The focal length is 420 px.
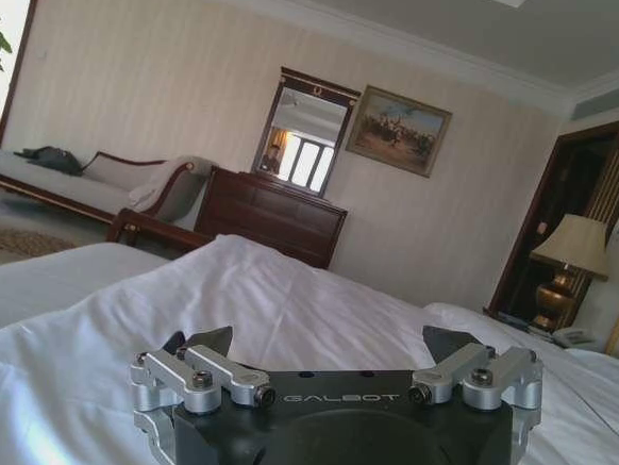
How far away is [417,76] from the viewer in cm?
365.3

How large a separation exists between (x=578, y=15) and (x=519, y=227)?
1.74m

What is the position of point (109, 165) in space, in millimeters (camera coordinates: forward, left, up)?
(3685, 1771, 591)

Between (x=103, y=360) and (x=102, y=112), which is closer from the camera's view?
(x=103, y=360)

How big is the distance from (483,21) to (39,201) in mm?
3932

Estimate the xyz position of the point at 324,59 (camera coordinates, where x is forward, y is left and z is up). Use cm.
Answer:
(366.3, -13.5, 150.9)

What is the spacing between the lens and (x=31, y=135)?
3.76m

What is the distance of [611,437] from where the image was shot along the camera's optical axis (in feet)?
2.91

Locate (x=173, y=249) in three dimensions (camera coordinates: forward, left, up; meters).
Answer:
(3.611, 1.171, -0.149)

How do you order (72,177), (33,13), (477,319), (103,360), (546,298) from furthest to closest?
(33,13) > (72,177) > (546,298) > (477,319) > (103,360)

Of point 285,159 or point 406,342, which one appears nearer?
point 406,342

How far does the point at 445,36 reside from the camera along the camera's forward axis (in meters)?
3.40

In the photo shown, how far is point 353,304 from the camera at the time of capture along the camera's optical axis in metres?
1.43

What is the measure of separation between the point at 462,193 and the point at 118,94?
3.18 m

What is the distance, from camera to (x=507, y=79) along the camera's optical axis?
3.63m

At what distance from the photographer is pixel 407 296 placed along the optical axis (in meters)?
3.81

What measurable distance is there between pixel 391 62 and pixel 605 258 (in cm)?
226.4

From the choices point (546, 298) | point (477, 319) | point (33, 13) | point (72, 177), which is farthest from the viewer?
point (33, 13)

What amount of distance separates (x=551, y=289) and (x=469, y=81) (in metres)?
2.00

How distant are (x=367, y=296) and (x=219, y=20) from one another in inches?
120.53

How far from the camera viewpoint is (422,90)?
12.016 feet

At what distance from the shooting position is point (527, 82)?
3.63 m

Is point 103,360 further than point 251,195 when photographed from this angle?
No
